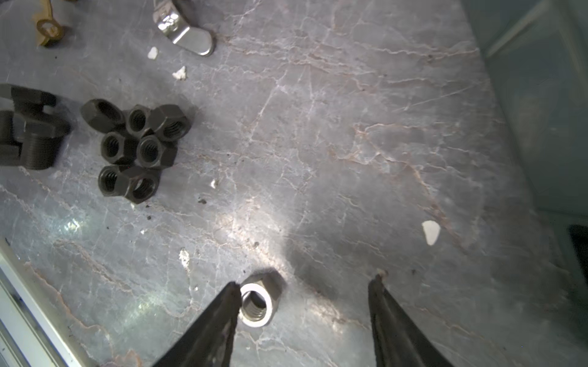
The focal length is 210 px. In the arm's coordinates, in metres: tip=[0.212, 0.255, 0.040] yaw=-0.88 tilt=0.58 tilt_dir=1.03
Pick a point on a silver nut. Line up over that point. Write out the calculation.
Silver nut: at (260, 287)
Spot straight below the gripper: (310, 271)
Gap right in the picture ~ -0.027 m
Gap up in the picture ~ -0.006 m
Picture right, in the arm's axes = (cos(yaw), sin(yaw)) = (cos(-0.88), sin(-0.88)) = (0.637, -0.771)
Picture up, in the arm's axes = (-sin(yaw), cos(yaw)) = (0.771, 0.637)
Move = gap right * picture right + gap up * picture up = -0.027 * (0.637, -0.771) + (-0.006) * (0.771, 0.637) = (-0.022, 0.017) m
Target = tip + move = (0.212, 0.255) + (-0.022, 0.017) = (0.190, 0.272) m
Distance to move = sqrt((-0.022)**2 + 0.017**2) = 0.028 m
Lined up to begin with (within 0.02 m)? 0.028 >= 0.02, so no
